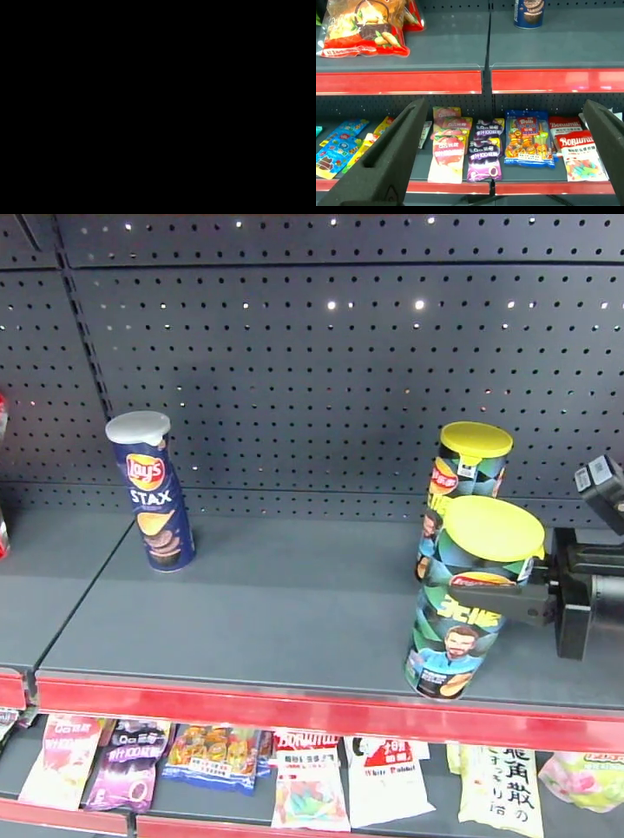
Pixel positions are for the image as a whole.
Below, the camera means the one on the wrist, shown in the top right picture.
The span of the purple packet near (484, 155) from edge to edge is 9.5 cm.
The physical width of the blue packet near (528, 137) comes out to 15.2 cm.
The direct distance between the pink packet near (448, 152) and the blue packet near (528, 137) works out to 27.4 cm.
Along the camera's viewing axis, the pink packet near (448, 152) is 66.8 cm out.
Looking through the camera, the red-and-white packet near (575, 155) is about 65.1 cm away.
